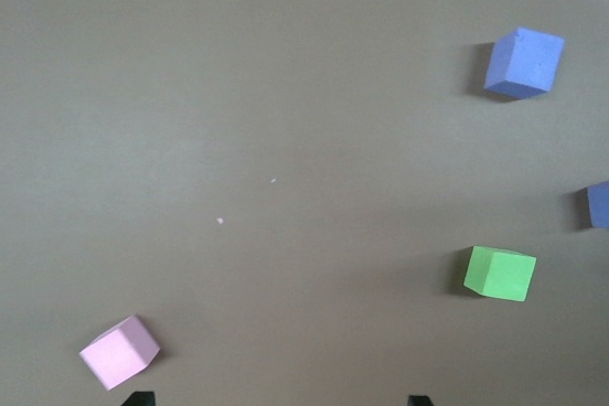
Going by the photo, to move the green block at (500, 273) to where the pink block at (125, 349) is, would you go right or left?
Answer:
left
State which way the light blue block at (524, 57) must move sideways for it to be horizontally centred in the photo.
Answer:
left
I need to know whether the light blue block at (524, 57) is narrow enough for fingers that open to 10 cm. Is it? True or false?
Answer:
true
